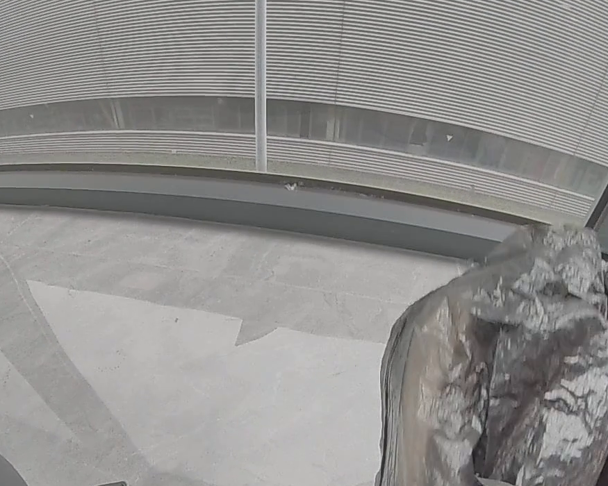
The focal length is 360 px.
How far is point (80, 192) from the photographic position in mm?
591

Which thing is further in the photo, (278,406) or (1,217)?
(1,217)

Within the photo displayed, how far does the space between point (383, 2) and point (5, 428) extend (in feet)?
2.27

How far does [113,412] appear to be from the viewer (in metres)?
0.31

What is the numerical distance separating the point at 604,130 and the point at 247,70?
1.853 ft

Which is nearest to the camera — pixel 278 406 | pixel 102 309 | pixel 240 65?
pixel 278 406

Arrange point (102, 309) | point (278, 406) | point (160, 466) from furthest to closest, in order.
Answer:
point (102, 309)
point (278, 406)
point (160, 466)

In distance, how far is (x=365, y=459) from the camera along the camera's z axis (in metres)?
0.29

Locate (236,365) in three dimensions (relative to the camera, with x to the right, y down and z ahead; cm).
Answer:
(-7.3, 13.1, 37.0)

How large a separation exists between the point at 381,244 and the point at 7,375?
540mm

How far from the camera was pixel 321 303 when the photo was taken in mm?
454

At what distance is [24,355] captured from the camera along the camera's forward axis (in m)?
0.35

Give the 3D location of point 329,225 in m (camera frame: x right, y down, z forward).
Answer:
(0.038, -0.026, 0.557)

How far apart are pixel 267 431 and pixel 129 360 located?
178mm

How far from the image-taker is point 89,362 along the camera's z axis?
355mm

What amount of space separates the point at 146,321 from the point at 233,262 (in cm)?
14.9

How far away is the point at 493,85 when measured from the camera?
1.606ft

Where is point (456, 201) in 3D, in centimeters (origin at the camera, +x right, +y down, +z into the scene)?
(25.2, -7.4, 58.5)

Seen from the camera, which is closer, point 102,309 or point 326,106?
point 102,309

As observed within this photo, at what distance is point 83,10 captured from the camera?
49.8 centimetres

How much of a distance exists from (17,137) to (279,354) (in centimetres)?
72.3

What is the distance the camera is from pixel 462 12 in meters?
0.45

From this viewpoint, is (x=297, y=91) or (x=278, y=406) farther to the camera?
(x=297, y=91)
